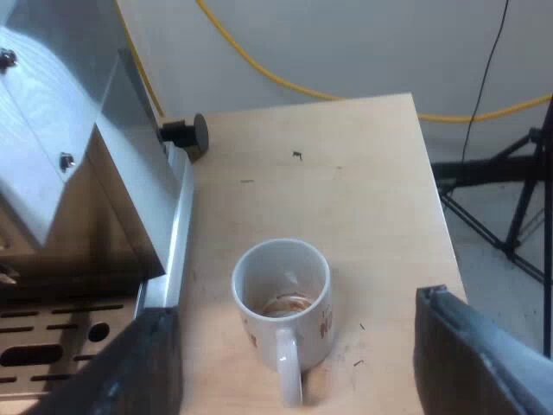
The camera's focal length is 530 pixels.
Which one is deeper in the image, the point at (54, 86) or the point at (216, 385)? The point at (216, 385).
Camera-to-point at (516, 259) range? About 1412 mm.
Please tell me the depth of the point at (65, 19) as seen from the camera. About 346 mm.
i need the depth for the point at (425, 360) About 111 mm.
Estimate how far from the lens the point at (498, 132) is. About 1426 mm.
Range to the point at (319, 118)? About 703 mm.
Not the pixel distance, the real one: how far is the point at (216, 385) from the point at (319, 118)? About 378 mm.
What's the 3D distance the point at (425, 360) to the point at (516, 259)? About 1429 mm.
